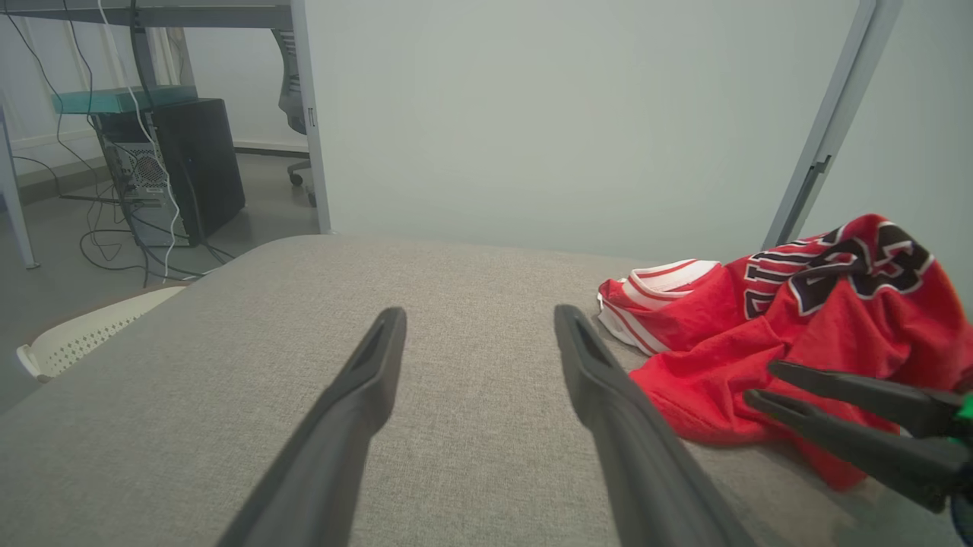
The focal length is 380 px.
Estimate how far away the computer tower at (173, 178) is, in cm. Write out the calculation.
Actual span ≈ 46.4 cm
Opposite edges: (157, 106), (188, 244)
Apparent span = sqrt((188 - 157)^2 + (244 - 106)^2) = 141 px
Depth = focal length * actual span / apparent span = 380 * 46.4 / 141 = 125.0 cm
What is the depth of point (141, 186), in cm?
119.5
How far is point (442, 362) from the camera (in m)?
0.290
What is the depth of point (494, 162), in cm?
75.9
